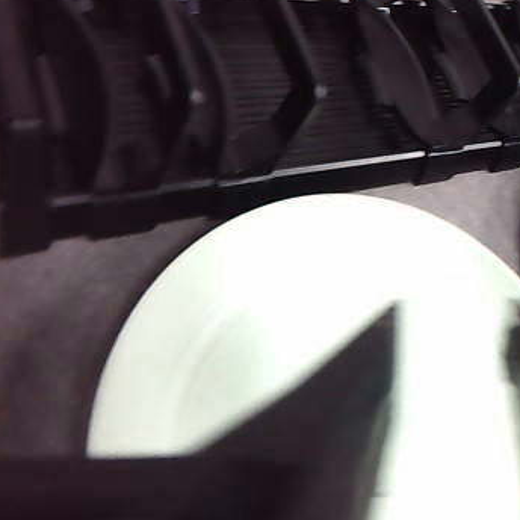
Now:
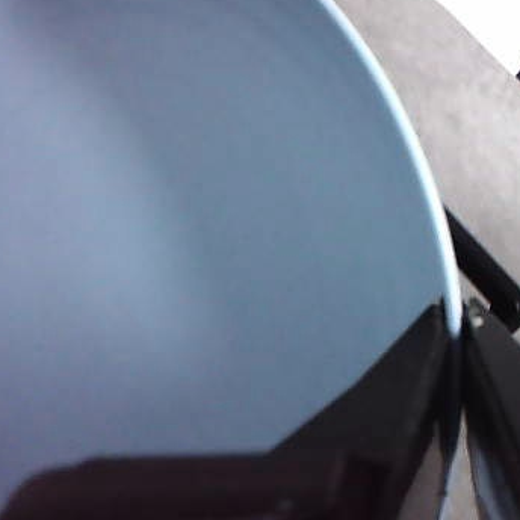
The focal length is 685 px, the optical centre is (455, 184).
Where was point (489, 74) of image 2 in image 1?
out of view
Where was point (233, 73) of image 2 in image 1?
out of view
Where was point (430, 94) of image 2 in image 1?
out of view
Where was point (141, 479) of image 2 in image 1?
on the gripper
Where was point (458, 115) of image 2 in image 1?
out of view
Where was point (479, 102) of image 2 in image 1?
out of view
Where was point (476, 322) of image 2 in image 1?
on the gripper
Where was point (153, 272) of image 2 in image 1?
out of view
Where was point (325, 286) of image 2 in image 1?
out of view
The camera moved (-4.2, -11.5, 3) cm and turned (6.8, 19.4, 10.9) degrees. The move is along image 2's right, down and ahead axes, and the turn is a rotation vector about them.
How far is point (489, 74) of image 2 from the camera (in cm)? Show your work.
In image 1: out of view, so can't triangulate
Estimated depth ≈ 101.3 cm
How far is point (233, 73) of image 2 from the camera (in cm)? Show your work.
In image 1: out of view, so can't triangulate
Estimated depth ≈ 17.1 cm
